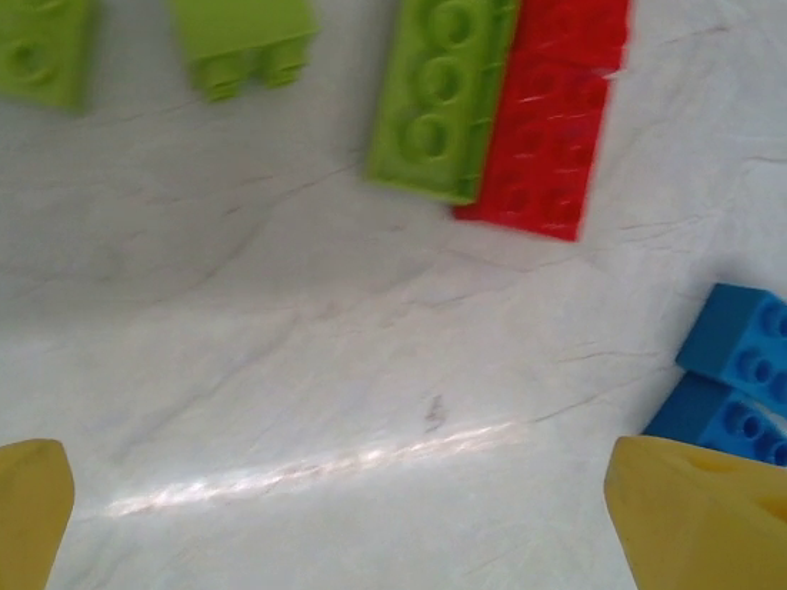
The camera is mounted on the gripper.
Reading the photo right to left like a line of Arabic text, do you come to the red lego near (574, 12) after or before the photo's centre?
before
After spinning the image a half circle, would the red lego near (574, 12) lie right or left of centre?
left
